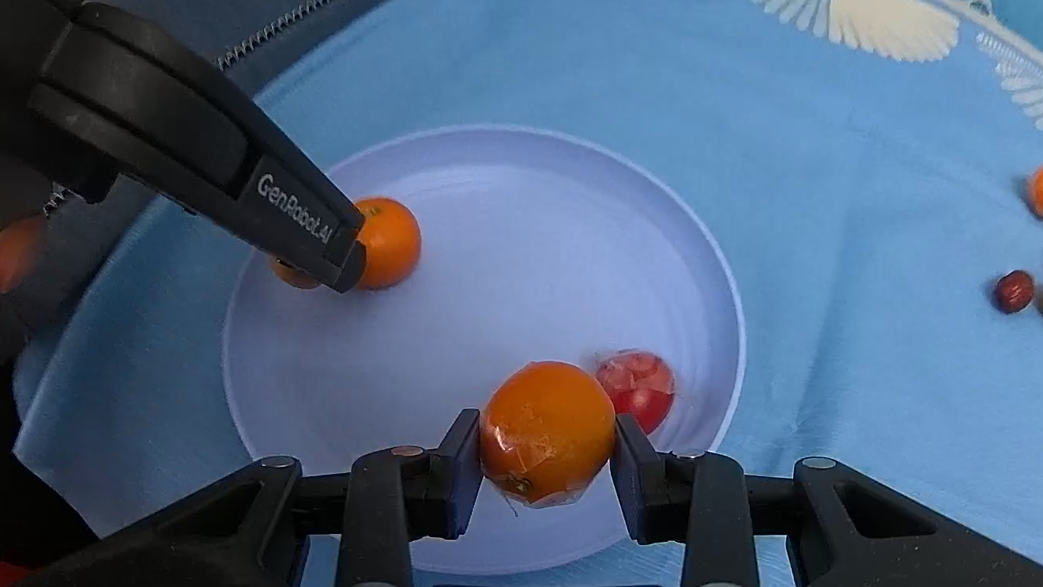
If the robot collected items in top-down order as shown in the photo, which of the dark wrinkled fruit at (1012, 294) or the orange fruit at (547, 429) would be collected earlier? Answer in JSON.

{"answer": "the dark wrinkled fruit"}

Would it be a mistake to say the orange fruit at (547, 429) is farther from the camera than the red fruit at (639, 384)? Answer in JSON.

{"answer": "yes"}

In a Ken Burns effect going from the orange fruit at (547, 429) to the dark wrinkled fruit at (1012, 294), does the view drift right or left? Answer in JSON.

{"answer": "right"}

Dragging both straight at the camera, does the red fruit at (639, 384) reach it before the orange fruit at (547, 429)? Answer in JSON.

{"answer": "no"}

If a sideways scanning beam hits the orange fruit at (547, 429) after the dark wrinkled fruit at (1012, 294), is it travelling toward the left or right? Answer in JSON.

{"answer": "left"}

